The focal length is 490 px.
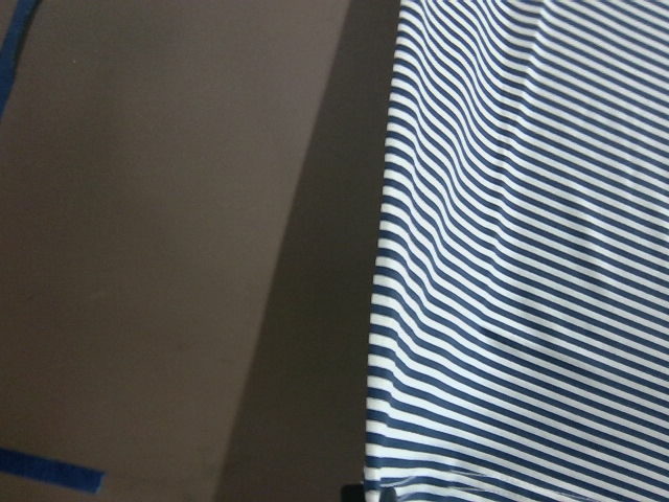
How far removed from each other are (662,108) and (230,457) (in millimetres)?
272

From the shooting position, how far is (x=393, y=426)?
192 millimetres

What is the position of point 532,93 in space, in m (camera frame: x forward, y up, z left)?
(0.243, 0.080, -0.099)

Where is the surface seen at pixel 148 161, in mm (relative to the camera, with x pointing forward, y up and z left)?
(218, 41, 83)

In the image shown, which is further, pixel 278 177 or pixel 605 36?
pixel 605 36

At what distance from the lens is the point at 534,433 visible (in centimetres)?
22.3

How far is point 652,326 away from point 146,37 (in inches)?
10.88

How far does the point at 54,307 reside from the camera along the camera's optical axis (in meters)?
0.209

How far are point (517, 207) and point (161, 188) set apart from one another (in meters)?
0.168

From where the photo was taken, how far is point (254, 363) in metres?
0.216

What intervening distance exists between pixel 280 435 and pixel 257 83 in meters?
0.160

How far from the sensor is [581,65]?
0.809 feet

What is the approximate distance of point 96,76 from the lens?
0.715ft

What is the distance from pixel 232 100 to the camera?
22.3 cm

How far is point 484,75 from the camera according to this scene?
9.40 inches

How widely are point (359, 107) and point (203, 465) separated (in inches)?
6.92

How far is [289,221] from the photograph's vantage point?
22.2 centimetres

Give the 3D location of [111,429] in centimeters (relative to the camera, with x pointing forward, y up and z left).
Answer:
(20.8, -7.5, 9.6)

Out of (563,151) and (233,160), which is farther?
(563,151)

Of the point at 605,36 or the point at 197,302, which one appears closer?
the point at 197,302

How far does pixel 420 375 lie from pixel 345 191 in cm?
8.8
